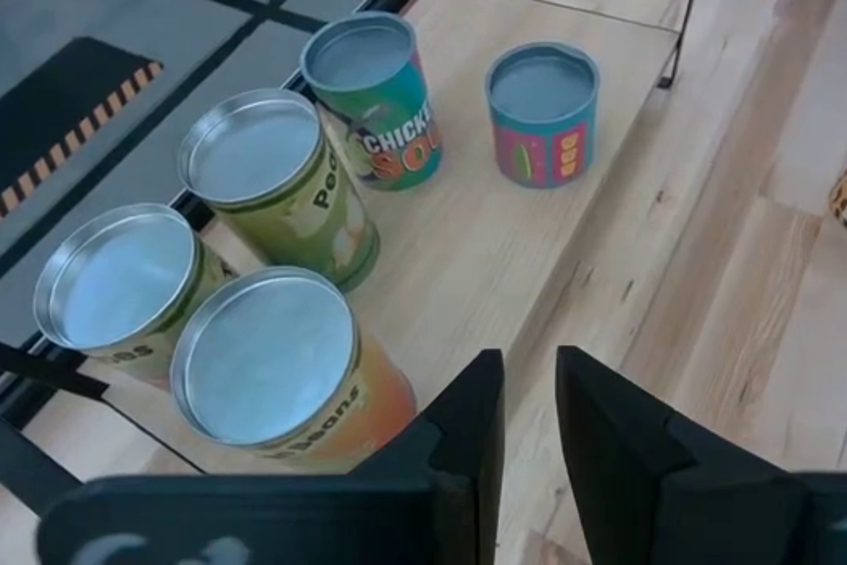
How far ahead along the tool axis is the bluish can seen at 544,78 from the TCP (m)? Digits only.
0.227

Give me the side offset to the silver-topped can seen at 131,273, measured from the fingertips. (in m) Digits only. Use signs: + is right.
-0.157

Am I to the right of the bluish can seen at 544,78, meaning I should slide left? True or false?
false

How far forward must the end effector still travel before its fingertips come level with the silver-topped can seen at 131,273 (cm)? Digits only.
10.9

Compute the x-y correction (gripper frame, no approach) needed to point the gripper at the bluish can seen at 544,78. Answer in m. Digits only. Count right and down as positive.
0.027, -0.062

